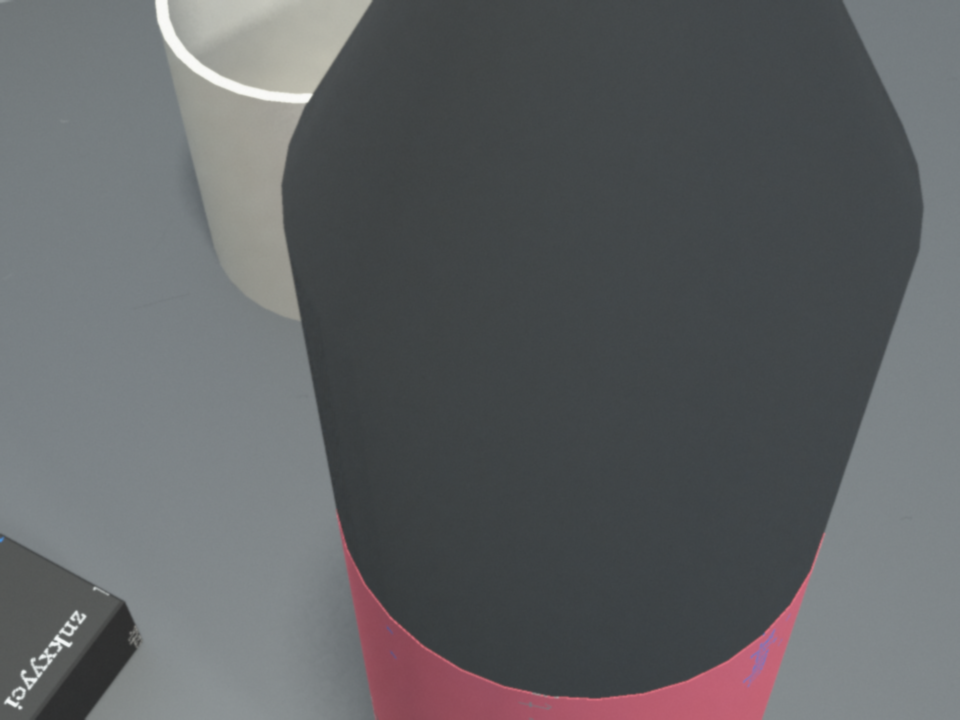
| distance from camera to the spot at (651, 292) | 17.9 cm |
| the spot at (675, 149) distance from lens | 17.2 cm |
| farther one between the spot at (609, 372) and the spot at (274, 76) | the spot at (274, 76) |
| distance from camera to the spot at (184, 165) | 53.0 cm |
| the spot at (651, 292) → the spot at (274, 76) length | 35.3 cm |
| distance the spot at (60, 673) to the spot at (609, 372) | 25.6 cm |
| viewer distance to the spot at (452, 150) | 17.8 cm |
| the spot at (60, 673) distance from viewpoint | 39.4 cm |
